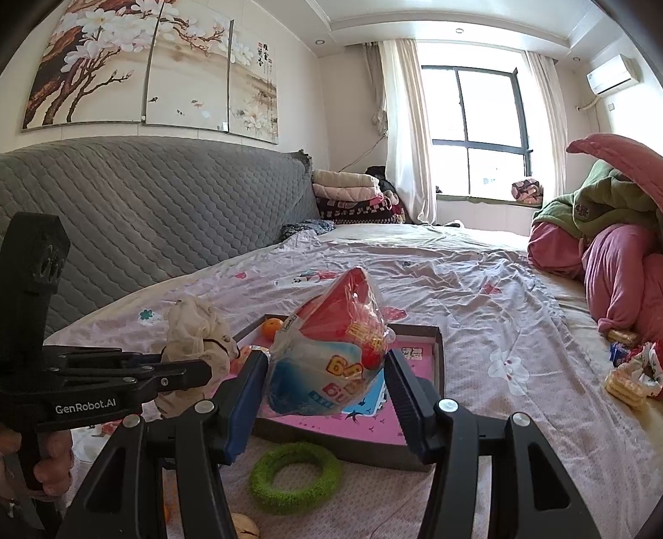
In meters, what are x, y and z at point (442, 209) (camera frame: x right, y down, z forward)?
(1.210, -0.673, 2.635)

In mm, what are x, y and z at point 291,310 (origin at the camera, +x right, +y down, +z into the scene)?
(-85, 86, 543)

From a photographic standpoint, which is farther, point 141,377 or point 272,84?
point 272,84

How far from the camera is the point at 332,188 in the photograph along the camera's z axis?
6.459 feet

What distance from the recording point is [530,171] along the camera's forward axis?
2544 millimetres

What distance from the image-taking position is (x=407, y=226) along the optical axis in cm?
168.2

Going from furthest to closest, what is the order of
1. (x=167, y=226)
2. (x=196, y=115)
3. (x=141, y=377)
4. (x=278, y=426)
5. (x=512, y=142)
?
(x=512, y=142) > (x=196, y=115) > (x=167, y=226) > (x=278, y=426) > (x=141, y=377)

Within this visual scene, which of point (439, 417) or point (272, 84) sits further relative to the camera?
point (272, 84)

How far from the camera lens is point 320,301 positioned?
0.369 ft

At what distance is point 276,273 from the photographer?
2.476 feet

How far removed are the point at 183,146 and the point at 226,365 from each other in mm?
1076

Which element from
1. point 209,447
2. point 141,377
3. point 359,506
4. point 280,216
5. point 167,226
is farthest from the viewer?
point 280,216

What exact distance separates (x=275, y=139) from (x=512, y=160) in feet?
9.735

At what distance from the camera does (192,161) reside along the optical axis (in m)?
0.925

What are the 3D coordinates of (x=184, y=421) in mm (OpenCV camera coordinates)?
(-46, 47, 62)

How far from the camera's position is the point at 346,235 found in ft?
4.631

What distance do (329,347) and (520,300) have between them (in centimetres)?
55.6

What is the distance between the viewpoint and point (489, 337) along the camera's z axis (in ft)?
1.198

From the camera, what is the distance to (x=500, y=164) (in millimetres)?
2739

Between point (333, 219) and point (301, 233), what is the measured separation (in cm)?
94.1

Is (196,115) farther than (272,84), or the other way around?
(272,84)

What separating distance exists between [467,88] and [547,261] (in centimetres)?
334.3

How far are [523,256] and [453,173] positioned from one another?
9.028 ft
